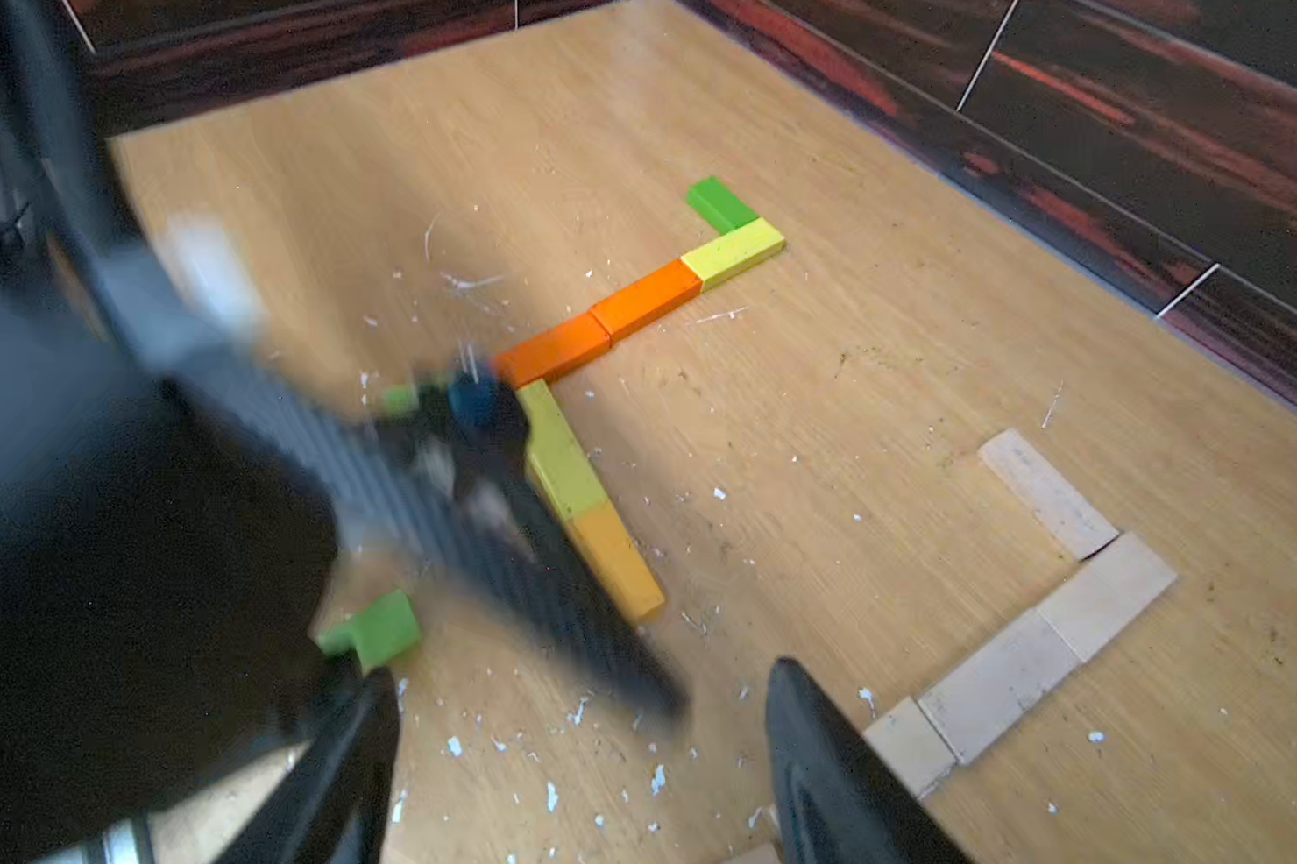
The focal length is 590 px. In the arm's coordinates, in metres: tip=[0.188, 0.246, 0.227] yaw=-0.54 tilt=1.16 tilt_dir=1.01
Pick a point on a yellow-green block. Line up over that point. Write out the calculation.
Yellow-green block: at (559, 456)
Where the gripper would land: (545, 816)
Offset right in the picture ≈ 0.002 m
Offset up in the picture ≈ 0.163 m
Picture right, in the arm's axes = (cos(yaw), sin(yaw)) = (cos(-0.54), sin(-0.54)) = (0.858, -0.514)
Picture up, in the arm's axes = (-sin(yaw), cos(yaw)) = (0.514, 0.858)
Move = offset right * picture right + offset up * picture up = 0.002 * (0.858, -0.514) + 0.163 * (0.514, 0.858) = (0.085, 0.139) m
Target = tip + move = (0.188, 0.246) + (0.085, 0.139) = (0.273, 0.385) m
Distance to move = sqrt(0.085^2 + 0.139^2) = 0.163 m
Lined up already (within 0.02 m)? 0.163 >= 0.02, so no
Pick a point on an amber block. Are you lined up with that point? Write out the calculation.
Amber block: at (618, 558)
Where the gripper would land: (545, 816)
Offset right in the picture ≈ 0.036 m
Offset up in the picture ≈ 0.105 m
Picture right, in the arm's axes = (cos(yaw), sin(yaw)) = (cos(-0.54), sin(-0.54)) = (0.858, -0.514)
Picture up, in the arm's axes = (-sin(yaw), cos(yaw)) = (0.514, 0.858)
Move = offset right * picture right + offset up * picture up = 0.036 * (0.858, -0.514) + 0.105 * (0.514, 0.858) = (0.085, 0.072) m
Target = tip + move = (0.188, 0.246) + (0.085, 0.072) = (0.273, 0.318) m
Distance to move = sqrt(0.085^2 + 0.072^2) = 0.111 m
Lined up (within 0.02 m)? 0.111 >= 0.02, so no
